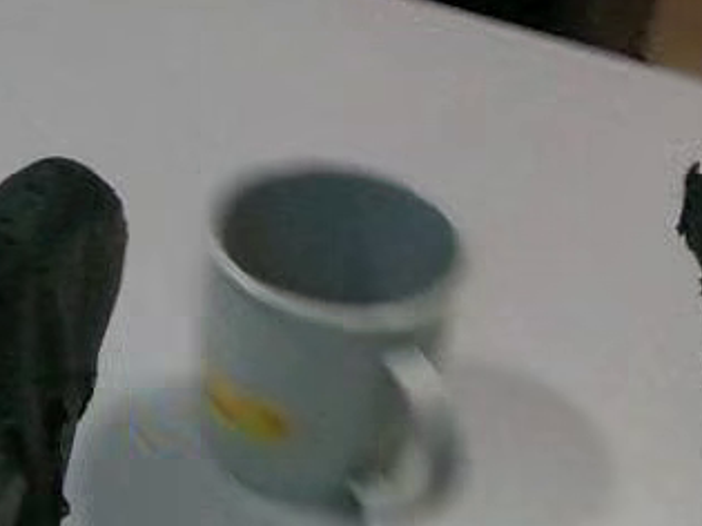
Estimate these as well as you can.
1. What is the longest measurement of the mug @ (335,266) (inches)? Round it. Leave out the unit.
4
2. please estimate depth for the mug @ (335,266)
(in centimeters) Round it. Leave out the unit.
30
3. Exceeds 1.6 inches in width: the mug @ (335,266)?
yep
